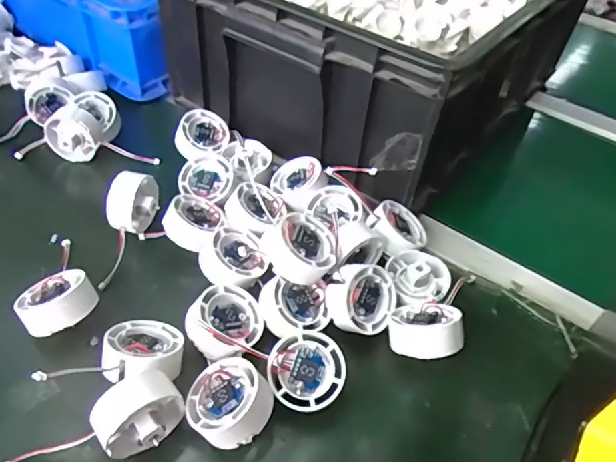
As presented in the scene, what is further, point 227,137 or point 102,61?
point 102,61

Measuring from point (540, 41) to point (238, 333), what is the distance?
1.667ft

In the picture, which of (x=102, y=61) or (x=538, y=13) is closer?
(x=538, y=13)

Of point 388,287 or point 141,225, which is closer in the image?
point 388,287

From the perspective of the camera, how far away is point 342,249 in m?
0.413

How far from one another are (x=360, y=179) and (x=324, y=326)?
169 millimetres

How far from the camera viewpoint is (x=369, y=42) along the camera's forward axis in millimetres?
417

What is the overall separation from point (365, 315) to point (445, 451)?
0.110 m

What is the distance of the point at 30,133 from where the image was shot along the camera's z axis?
22.59 inches

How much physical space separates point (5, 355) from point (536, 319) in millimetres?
460

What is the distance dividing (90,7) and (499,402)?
58.7cm

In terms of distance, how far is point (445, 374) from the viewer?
0.385 m

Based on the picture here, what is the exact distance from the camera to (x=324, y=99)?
47.9 cm

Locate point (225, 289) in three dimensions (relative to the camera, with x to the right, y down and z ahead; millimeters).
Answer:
(-64, 45, 389)

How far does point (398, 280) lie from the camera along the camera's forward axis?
43.7 cm

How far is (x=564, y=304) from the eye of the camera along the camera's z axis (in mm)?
446

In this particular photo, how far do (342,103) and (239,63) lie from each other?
0.127 metres

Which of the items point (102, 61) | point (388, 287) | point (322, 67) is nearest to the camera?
point (388, 287)

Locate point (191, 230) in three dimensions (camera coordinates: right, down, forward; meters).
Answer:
(-0.101, 0.000, 0.437)

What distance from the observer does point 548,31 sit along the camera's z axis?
626 mm

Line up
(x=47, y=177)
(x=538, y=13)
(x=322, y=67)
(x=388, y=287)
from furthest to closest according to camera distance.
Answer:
1. (x=47, y=177)
2. (x=538, y=13)
3. (x=322, y=67)
4. (x=388, y=287)

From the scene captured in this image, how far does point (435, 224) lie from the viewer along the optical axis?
50.5 centimetres

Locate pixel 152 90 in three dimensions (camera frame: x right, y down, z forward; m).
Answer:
(-0.193, -0.174, 0.626)
